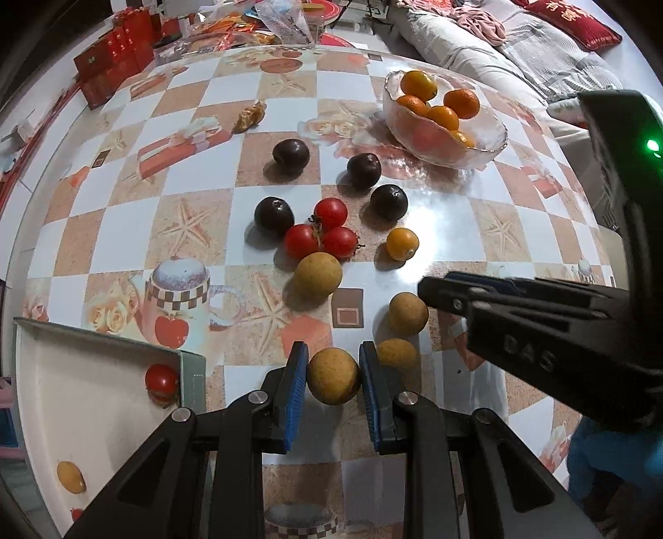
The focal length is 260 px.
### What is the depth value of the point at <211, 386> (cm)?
About 13.4 cm.

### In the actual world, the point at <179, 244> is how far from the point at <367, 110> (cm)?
Looks like 22.0 cm.

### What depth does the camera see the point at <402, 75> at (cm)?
I'd estimate 18.5 cm.

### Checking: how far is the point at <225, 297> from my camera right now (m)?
0.151 m from the camera.

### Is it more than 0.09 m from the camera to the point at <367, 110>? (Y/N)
Y

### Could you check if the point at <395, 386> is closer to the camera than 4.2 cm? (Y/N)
N

